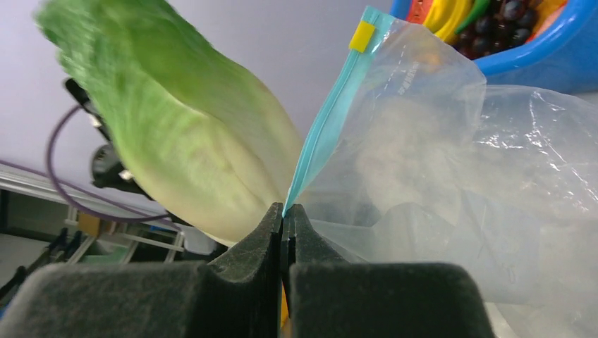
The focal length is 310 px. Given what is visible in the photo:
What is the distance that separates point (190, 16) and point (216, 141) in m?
0.55

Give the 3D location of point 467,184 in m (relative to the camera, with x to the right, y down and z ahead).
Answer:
(0.132, 0.010, 0.242)

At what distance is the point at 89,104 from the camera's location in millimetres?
310

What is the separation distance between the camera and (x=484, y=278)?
0.742 feet

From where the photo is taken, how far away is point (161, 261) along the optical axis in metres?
2.50

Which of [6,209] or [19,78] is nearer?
[19,78]

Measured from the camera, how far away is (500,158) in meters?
0.24

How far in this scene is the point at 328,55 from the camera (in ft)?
2.17

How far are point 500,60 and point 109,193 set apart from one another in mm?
814

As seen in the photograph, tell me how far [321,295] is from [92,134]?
81.0 cm

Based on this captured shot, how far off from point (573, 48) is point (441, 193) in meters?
0.14

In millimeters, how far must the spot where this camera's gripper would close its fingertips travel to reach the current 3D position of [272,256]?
66

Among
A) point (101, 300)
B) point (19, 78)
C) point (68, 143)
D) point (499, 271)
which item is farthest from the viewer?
point (68, 143)

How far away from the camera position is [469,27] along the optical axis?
36.6 centimetres

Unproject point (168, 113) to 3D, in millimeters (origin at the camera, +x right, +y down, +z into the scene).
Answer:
(-76, -33, 174)

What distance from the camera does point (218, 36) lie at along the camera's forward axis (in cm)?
62.3

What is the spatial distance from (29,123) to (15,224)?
2.75m

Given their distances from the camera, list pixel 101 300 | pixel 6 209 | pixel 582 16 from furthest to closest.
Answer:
pixel 6 209, pixel 582 16, pixel 101 300

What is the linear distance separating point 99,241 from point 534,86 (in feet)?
9.23

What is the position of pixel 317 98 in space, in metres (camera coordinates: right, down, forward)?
(0.037, -0.167, 0.700)

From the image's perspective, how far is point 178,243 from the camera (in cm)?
252.0

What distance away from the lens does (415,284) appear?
0.03 meters

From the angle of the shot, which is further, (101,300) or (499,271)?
(499,271)

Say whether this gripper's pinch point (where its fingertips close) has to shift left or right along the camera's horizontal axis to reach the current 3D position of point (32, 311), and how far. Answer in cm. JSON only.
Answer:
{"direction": "left", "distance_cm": 2.0}

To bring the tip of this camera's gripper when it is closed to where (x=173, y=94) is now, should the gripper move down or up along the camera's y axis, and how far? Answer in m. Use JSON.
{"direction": "up", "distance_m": 0.062}

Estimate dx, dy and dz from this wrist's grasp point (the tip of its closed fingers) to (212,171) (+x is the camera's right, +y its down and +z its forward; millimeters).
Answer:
(-44, -18, 26)

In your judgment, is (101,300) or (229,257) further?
(229,257)
